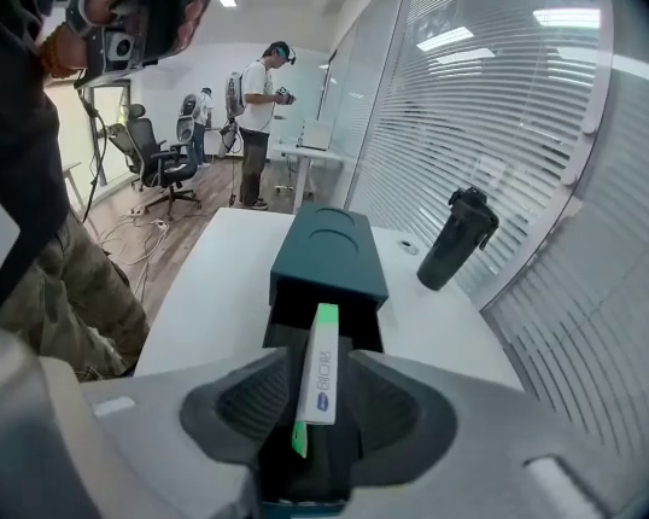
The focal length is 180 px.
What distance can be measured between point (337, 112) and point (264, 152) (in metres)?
1.051

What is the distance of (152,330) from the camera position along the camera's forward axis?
0.169 meters

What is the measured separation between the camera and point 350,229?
1.088ft

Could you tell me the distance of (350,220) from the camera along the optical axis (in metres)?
0.362

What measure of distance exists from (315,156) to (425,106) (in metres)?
1.056

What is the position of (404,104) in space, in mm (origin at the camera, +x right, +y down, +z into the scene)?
(391, -735, 680)

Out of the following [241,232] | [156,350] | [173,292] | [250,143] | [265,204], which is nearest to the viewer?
[156,350]

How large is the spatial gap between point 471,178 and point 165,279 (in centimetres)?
187.3

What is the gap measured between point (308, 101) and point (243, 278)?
4515mm

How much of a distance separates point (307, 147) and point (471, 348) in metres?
1.944

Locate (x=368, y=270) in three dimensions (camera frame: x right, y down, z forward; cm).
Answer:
(6.2, 1.6, 25.4)

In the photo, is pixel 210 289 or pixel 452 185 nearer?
pixel 210 289

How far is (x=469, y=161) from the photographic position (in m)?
0.411

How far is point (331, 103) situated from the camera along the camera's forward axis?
2222 mm

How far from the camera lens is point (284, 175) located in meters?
3.492

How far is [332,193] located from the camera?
182.7cm

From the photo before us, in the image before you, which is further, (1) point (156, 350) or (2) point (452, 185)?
(2) point (452, 185)

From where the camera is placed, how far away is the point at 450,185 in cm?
48.5

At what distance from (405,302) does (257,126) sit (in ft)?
6.289

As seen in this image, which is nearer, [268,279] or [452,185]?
[268,279]

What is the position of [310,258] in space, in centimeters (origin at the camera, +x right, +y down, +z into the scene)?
(-1.9, -0.1, 24.6)

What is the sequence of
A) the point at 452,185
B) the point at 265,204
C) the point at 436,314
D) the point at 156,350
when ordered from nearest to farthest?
the point at 156,350, the point at 436,314, the point at 452,185, the point at 265,204

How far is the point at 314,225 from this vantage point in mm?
314
